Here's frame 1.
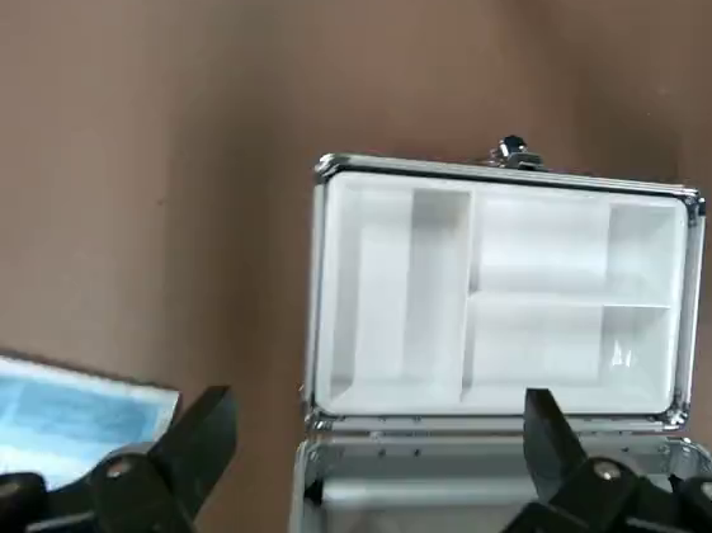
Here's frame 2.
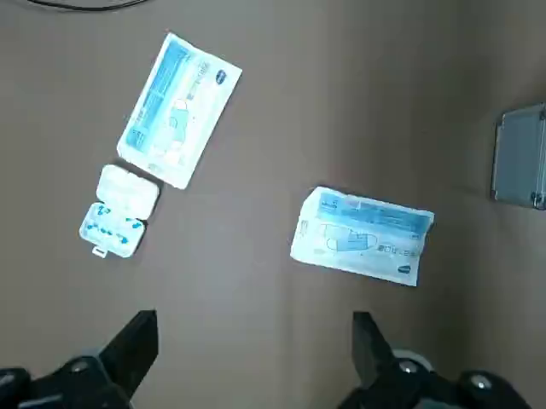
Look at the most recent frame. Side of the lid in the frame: left.
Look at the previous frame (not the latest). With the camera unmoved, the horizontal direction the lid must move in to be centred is left.
